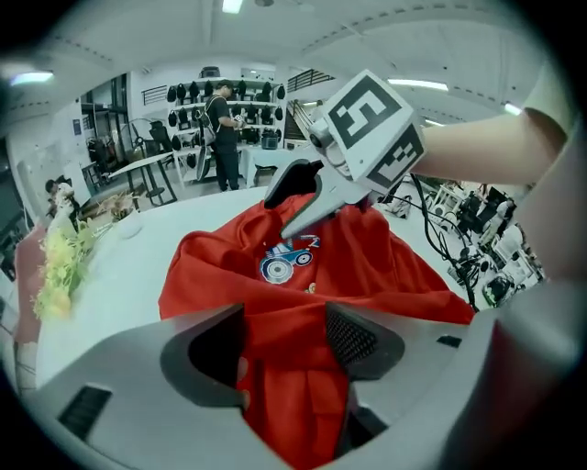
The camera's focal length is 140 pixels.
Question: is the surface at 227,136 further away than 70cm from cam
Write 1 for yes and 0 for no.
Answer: 1

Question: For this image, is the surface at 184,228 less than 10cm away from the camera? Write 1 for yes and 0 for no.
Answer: 0

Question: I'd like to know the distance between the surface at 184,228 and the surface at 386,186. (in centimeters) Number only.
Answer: 31.7

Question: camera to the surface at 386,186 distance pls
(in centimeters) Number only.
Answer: 11.2

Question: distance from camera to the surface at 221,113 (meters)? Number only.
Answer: 1.152

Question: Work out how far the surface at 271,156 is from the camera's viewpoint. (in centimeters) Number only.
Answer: 179.4

